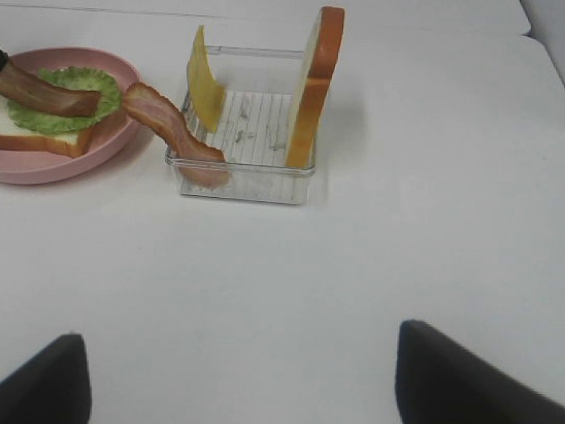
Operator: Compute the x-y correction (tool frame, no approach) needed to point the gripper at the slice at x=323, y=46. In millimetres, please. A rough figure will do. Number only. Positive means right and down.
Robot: (+80, -60)
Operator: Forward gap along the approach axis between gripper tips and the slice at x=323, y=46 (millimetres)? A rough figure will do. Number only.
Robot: 349
